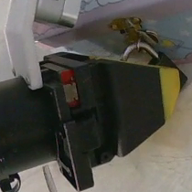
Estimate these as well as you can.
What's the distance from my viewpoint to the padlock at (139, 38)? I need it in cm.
I'd estimate 23.2 cm.

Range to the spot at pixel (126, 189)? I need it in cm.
I'd say 26.0 cm.

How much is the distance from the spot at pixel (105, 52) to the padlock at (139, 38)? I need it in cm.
Roughly 3.7 cm in a straight line.

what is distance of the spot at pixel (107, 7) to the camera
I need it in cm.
The camera is 22.6 cm from the spot at pixel (107, 7).

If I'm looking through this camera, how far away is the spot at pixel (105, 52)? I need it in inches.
10.4 in, roughly.

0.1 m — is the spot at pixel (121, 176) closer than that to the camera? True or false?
false

